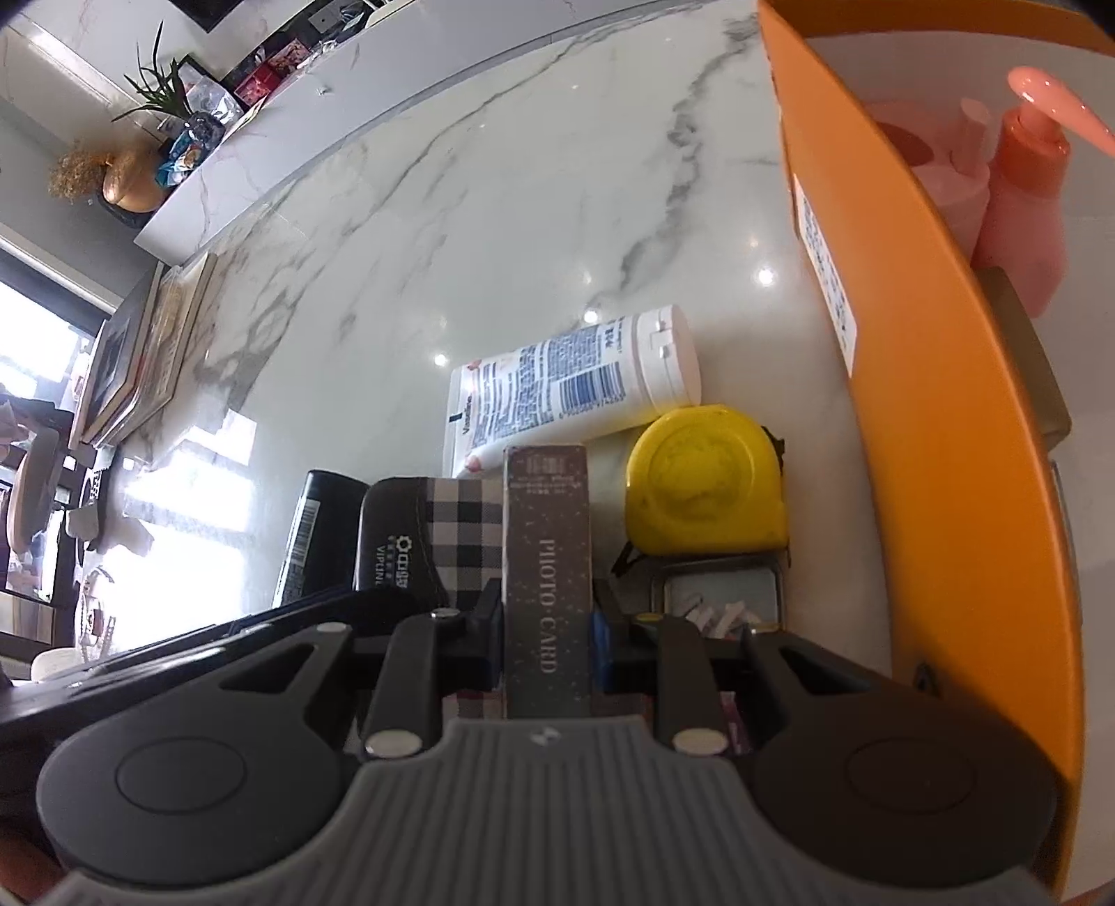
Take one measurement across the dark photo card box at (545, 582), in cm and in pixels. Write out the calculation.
Physical size ≈ 2.0 cm
Edge pixels: (503, 582), (590, 582)
Size in the image = 590 - 503 = 87 px
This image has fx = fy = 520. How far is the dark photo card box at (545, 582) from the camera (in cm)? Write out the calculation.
Distance = focal length × physical size / size in the image = 520 × 2.0 / 87 = 12.0 cm
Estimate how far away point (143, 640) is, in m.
0.333
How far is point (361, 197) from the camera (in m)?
0.371
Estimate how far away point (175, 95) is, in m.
1.203
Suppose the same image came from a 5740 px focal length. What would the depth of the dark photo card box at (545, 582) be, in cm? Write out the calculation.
Distance = focal length × physical size / size in the image = 5740 × 2.0 / 87 = 132.0 cm
